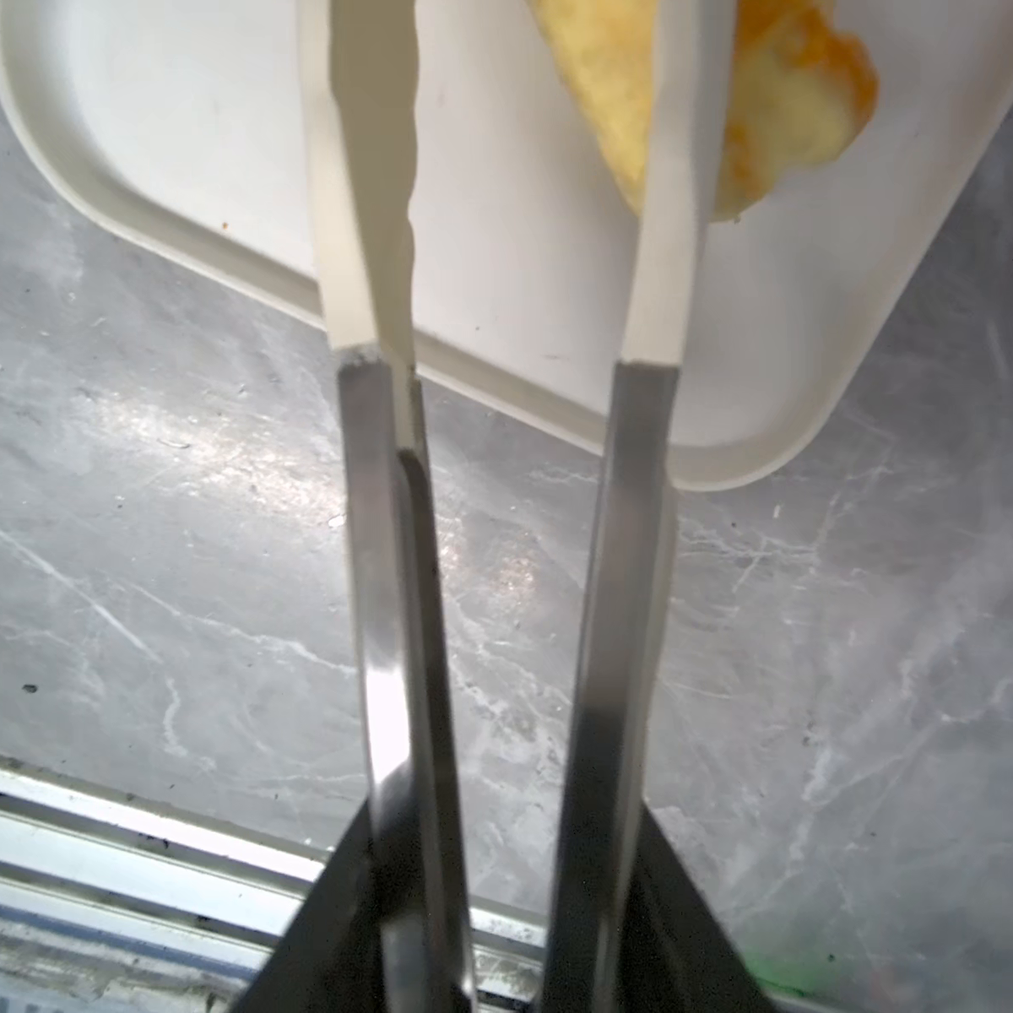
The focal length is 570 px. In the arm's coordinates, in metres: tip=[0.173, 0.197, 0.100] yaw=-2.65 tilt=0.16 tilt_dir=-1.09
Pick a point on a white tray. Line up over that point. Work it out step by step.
White tray: at (149, 93)
Where the gripper would land: (491, 566)
Offset right in the picture ≈ -0.084 m
Offset up in the picture ≈ 0.121 m
Picture right, in the arm's axes = (cos(yaw), sin(yaw)) = (cos(-2.65), sin(-2.65)) = (-0.882, -0.472)
Picture up, in the arm's axes = (-sin(yaw), cos(yaw)) = (0.472, -0.882)
Move = offset right × picture right + offset up × picture up = -0.084 × (-0.882, -0.472) + 0.121 × (0.472, -0.882) = (0.131, -0.067) m
Goal = tip + move = (0.173, 0.197) + (0.131, -0.067) = (0.304, 0.130) m
Length of the move = √(0.131² + (-0.067)²) = 0.147 m
Lined up before moving (within 0.02 m)? 0.147 ≥ 0.02, so no
